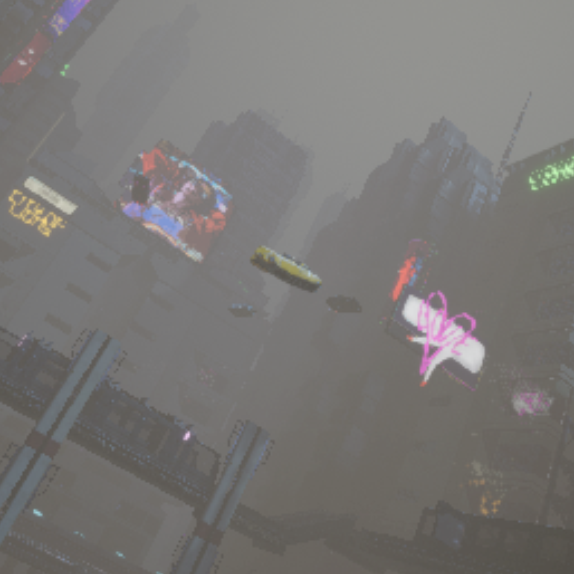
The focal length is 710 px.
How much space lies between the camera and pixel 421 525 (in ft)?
190

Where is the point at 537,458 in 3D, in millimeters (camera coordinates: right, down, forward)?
(25028, 16458, 72699)

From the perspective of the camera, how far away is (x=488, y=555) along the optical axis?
50760mm

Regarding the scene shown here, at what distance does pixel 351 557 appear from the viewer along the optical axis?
66418mm

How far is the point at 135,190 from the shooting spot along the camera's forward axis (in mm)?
77978

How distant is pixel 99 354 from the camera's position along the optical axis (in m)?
53.8

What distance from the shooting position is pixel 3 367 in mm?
52010

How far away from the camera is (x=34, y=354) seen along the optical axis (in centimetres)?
5301

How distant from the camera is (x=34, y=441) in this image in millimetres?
51124

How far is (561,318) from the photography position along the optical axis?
79.4 meters
